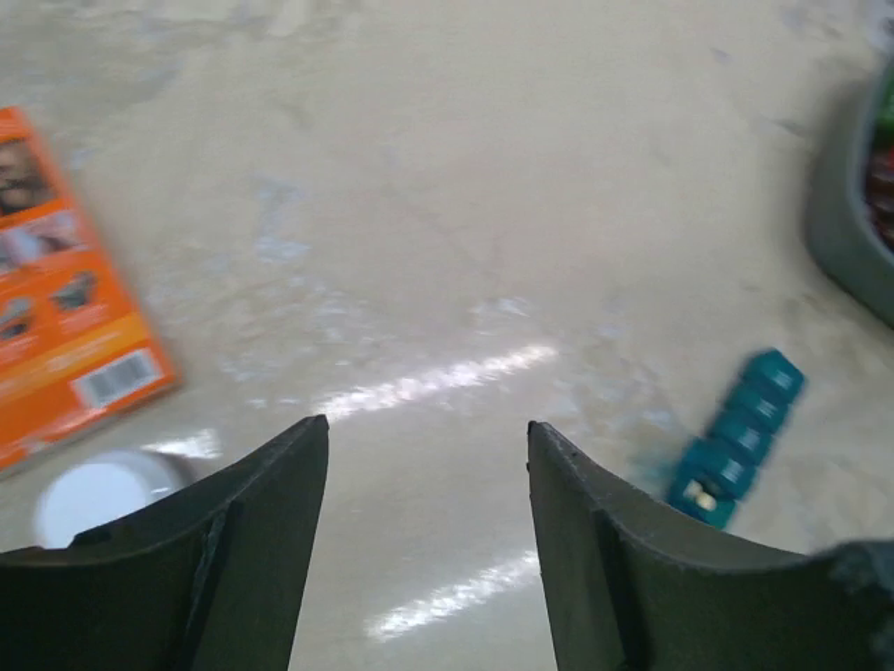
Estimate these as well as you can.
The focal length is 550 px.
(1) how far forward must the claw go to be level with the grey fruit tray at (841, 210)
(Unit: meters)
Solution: In the gripper's forward direction, the gap from the tips to the grey fruit tray at (841, 210) measures 0.268 meters.
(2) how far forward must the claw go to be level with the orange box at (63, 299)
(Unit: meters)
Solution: In the gripper's forward direction, the gap from the tips to the orange box at (63, 299) measures 0.120 meters.
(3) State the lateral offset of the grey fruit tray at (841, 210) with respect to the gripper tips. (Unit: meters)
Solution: The sideways correction needed to align the end effector with the grey fruit tray at (841, 210) is 0.307 meters to the right.
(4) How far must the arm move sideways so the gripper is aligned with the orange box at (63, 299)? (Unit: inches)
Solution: Lining my fingers up with the orange box at (63, 299) takes a sideways move of 7.6 inches to the left.
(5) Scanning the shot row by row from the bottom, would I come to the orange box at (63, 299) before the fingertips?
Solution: No.
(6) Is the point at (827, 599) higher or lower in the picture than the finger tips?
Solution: The point at (827, 599) is lower in the picture.
